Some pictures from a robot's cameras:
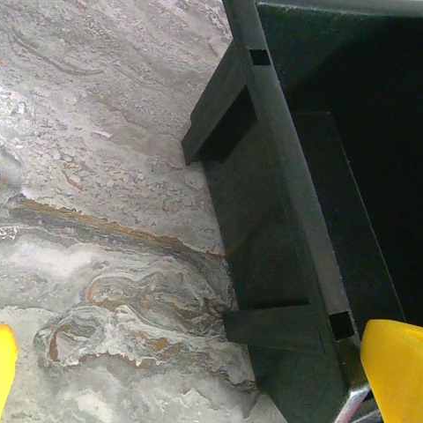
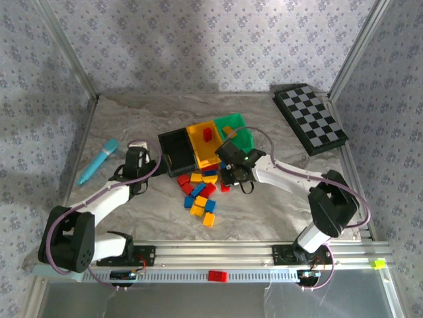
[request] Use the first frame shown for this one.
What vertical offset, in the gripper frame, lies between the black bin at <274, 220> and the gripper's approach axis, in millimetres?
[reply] 14 millimeters up.
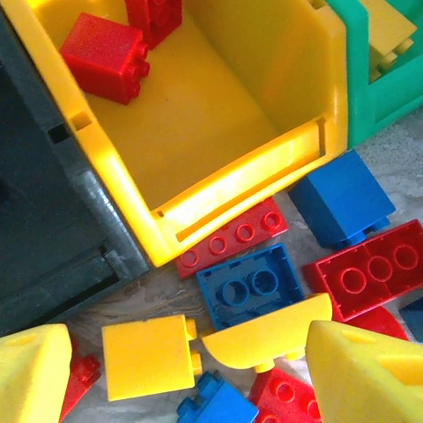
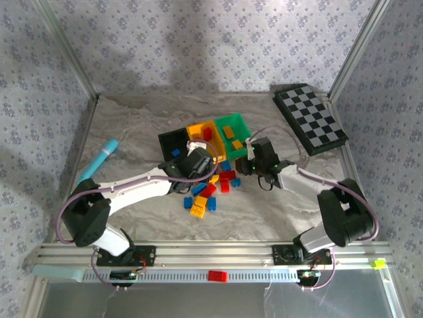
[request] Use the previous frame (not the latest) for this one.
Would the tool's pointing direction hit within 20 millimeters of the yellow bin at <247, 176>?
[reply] No.
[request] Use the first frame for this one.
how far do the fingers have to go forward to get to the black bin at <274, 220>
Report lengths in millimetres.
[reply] 45 millimeters.
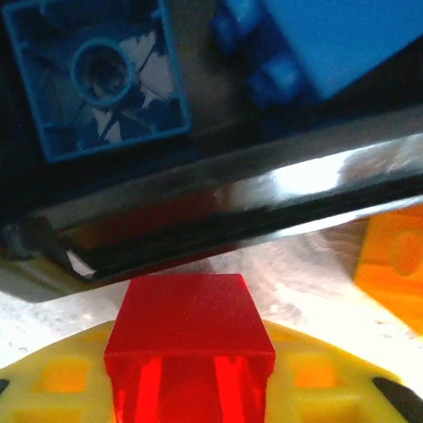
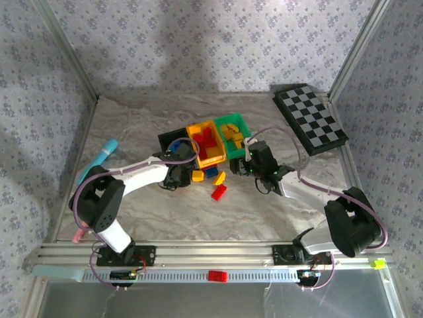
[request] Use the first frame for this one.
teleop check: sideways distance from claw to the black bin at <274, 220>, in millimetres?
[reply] 32 millimeters to the right.
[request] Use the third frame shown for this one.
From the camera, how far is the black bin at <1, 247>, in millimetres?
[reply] 194 millimeters.
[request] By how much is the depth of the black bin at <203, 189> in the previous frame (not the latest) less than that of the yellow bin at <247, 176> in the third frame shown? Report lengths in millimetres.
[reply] 111 millimeters.
